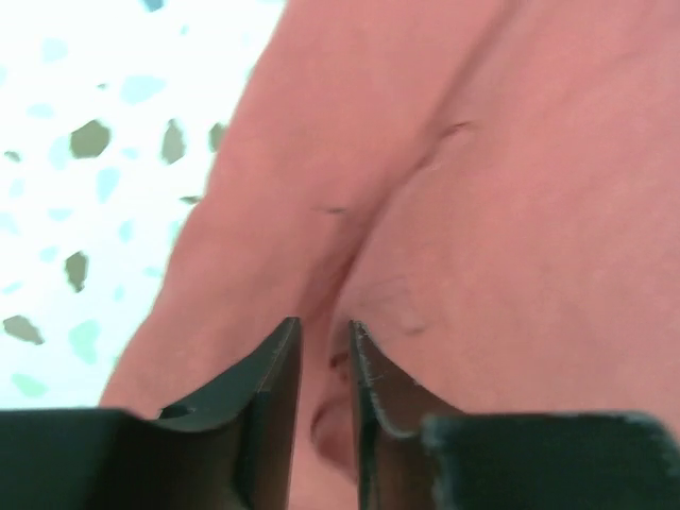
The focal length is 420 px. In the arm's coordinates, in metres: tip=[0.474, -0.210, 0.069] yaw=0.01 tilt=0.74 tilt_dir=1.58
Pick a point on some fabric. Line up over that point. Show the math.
Fabric: at (444, 174)
Spot straight below the gripper: (328, 297)
Gap right in the image ≈ 0.056 m
Gap up in the image ≈ 0.058 m
Image right, in the arm's axes = (cos(yaw), sin(yaw)) = (cos(0.01), sin(0.01)) = (1.000, 0.010)
Image up, in the arm's axes = (-sin(yaw), cos(yaw)) = (-0.010, 1.000)
Move = gap right × image right + gap up × image up = 0.056 × (1.000, 0.010) + 0.058 × (-0.010, 1.000) = (0.055, 0.059) m
Goal = tip + move = (0.474, -0.210) + (0.055, 0.059) = (0.529, -0.151) m
Distance to move = √(0.055² + 0.059²) = 0.081 m
Lined up already (within 0.02 m)? 0.081 ≥ 0.02, so no
